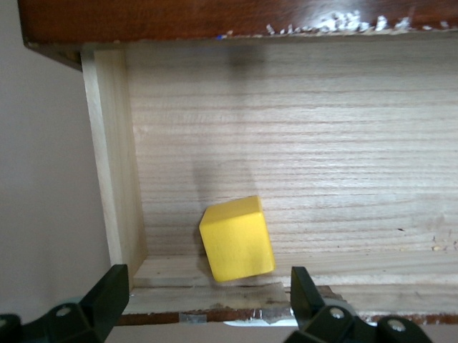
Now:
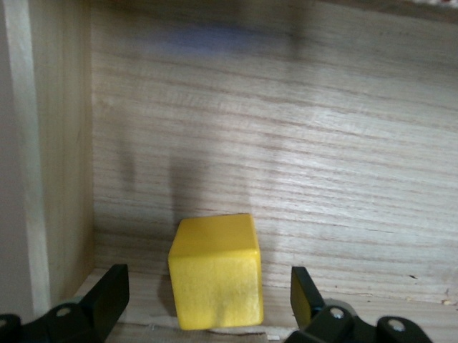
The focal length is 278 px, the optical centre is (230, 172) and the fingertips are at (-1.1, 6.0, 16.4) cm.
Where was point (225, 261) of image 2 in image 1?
[239, 224]
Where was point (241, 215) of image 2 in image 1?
[250, 197]
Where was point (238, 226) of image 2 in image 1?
[248, 202]
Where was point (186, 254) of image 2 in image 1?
[211, 221]
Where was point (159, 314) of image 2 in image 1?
[200, 277]
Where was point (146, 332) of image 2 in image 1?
[191, 290]
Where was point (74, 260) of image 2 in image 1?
[134, 245]
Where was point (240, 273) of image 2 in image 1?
[251, 232]
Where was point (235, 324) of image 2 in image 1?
[255, 273]
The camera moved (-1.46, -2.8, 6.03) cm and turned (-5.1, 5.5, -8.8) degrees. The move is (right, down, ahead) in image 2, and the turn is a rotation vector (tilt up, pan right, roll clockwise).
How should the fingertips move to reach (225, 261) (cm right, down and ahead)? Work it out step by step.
In image 1: (239, 224)
Lens distortion: small
Without the rotation = (239, 224) rotated by (5.1, -5.5, 8.8) degrees = (206, 198)
Parallax in y = 198 − 261 = -63 px
Pixels from centre = 198 − 172 = 26 px
Depth = (focal length × move down − pixels from centre × move ahead) / parallax = (278 × (-2.8) − 26 × 6.03) / (-63) = (-778.4 − 156.78) / (-63) = -935.18 / (-63) = 14.8 cm
Right of the camera = (x − centre x) × depth / focal length = (225 − 230) × 14.8 / 278 = -0.3 cm
Down from the camera = (y − centre y) × depth / focal length = (261 − 172) × 14.8 / 278 = 4.7 cm
From the fingertips = (right, down, depth) − fingertips = (-0.3, 4.7, 14.8) − (-1.1, 6.0, 16.4) = (0.8, -1.3, -1.6) cm
Is that point where the fingertips would close? maybe
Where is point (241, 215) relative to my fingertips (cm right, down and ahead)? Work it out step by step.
In image 1: (250, 197)
Lens distortion: small
Without the rotation = (250, 197) rotated by (5.1, -5.5, 8.8) degrees = (221, 173)
Parallax in y = 173 − 215 = -42 px
Pixels from centre = 173 − 172 = 1 px
Depth = (focal length × move down − pixels from centre × move ahead) / parallax = (278 × (-2.8) − 1 × 6.03) / (-42) = (-778.4 − 6.03) / (-42) = -784.43 / (-42) = 18.7 cm
Right of the camera = (x − centre x) × depth / focal length = (241 − 230) × 18.7 / 278 = 0.7 cm
Down from the camera = (y − centre y) × depth / focal length = (215 − 172) × 18.7 / 278 = 2.9 cm
From the fingertips = (right, down, depth) − fingertips = (0.7, 2.9, 18.7) − (-1.1, 6.0, 16.4) = (1.8, -3.1, 2.3) cm
Is that point where the fingertips would close? no
